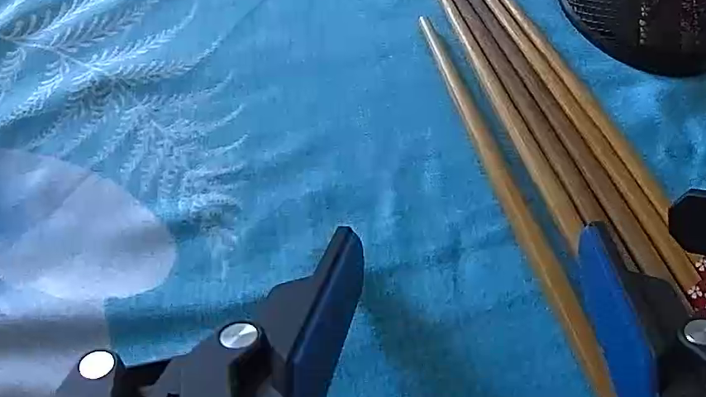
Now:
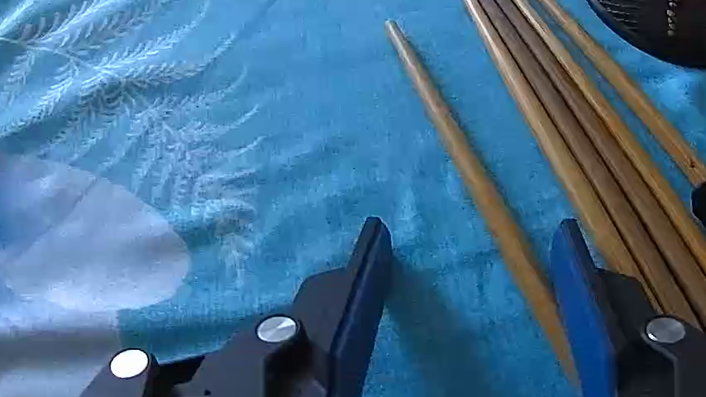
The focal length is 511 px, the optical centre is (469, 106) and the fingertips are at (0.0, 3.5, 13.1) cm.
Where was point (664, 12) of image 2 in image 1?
[637, 22]
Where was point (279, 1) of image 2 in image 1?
[266, 5]
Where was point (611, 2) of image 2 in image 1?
[586, 12]
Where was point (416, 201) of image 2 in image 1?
[396, 197]
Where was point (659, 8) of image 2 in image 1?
[632, 18]
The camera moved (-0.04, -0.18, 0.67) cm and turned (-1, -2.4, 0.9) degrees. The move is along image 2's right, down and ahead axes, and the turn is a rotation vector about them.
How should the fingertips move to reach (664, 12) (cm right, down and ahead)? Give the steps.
Same point in image 1: (637, 22)
Lens distortion: small
Corrected for the turn = (637, 22) rotated by (1, 2.4, -0.9) degrees = (660, 9)
Parallax in x = 660 − 664 = -4 px, too small to triangulate
Depth ≈ 17.2 cm
Right of the camera ≈ 7.0 cm
Down from the camera ≈ -3.4 cm
From the fingertips = (right, down, depth) − fingertips = (7.0, -3.4, 17.2) − (0.0, 3.5, 13.1) = (7.0, -6.9, 4.1) cm
Between the fingers? no
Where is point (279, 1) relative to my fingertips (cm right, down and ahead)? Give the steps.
Same point in image 1: (266, 5)
Lens distortion: too large to triangulate
Depth ≈ 18.4 cm
Right of the camera ≈ -7.3 cm
Down from the camera ≈ -4.0 cm
From the fingertips = (right, down, depth) − fingertips = (-7.3, -4.0, 18.4) − (0.0, 3.5, 13.1) = (-7.3, -7.5, 5.3) cm
Between the fingers? no
